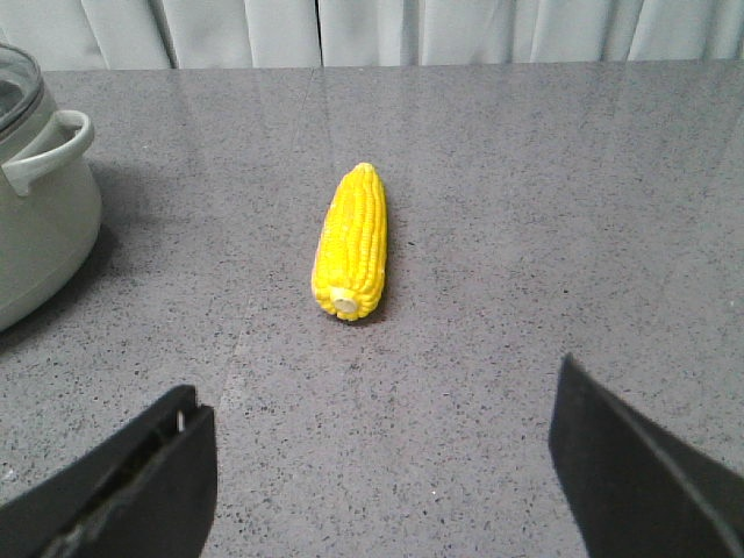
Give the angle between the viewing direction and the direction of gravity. 47 degrees.
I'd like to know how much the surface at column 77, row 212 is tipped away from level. 88 degrees.
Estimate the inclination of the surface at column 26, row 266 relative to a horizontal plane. 89 degrees.
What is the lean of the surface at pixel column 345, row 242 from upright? 90 degrees.
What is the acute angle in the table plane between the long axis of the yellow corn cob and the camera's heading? 5 degrees.
